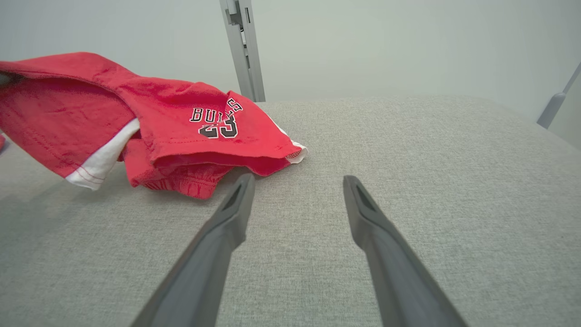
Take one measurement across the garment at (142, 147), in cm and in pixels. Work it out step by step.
True size ≈ 10.8 cm
Edges: (132, 185), (161, 79)
Apparent size = sqrt((161 - 132)^2 + (185 - 79)^2) = 110 px
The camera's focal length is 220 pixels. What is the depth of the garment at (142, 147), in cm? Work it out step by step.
Depth = focal length * true size / apparent size = 220 * 10.8 / 110 = 21.6 cm
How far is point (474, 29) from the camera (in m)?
0.572
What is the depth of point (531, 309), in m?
0.132
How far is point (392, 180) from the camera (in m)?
0.225
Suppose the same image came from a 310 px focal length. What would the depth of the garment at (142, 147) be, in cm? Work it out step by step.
Depth = focal length * true size / apparent size = 310 * 10.8 / 110 = 30.4 cm
